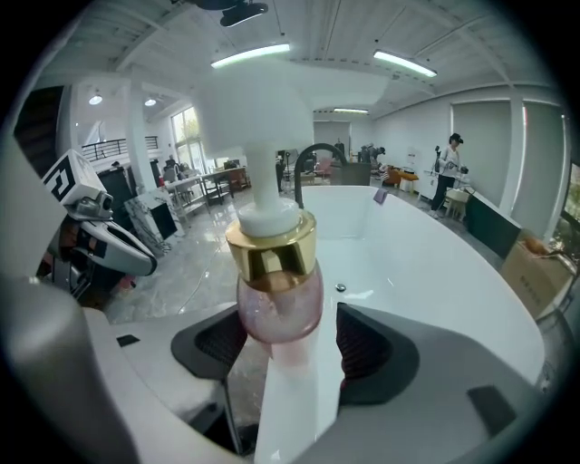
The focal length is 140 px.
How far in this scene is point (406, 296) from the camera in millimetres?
606

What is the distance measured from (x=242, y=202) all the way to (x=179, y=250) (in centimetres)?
193.5

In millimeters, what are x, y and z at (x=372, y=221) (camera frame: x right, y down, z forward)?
(701, -114, 1086)

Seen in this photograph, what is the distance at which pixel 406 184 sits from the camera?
134.80 inches

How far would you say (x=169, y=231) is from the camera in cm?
148.3

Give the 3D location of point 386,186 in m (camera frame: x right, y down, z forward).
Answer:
(3.332, -1.697, 4.081)

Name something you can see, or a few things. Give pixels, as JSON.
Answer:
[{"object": "bottle", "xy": [277, 298]}]

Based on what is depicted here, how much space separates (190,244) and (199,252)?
33.5 cm

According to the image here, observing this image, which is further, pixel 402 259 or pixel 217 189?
pixel 217 189

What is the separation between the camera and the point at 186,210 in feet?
7.499

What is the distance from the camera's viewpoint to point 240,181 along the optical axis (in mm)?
4527

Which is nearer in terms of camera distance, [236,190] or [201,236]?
[201,236]

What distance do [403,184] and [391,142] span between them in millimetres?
1895

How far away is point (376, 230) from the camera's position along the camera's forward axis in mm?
1014

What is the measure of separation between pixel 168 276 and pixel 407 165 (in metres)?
6.261

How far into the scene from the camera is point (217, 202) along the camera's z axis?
331.2 cm

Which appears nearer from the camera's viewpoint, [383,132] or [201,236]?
[201,236]

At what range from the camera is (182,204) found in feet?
7.829
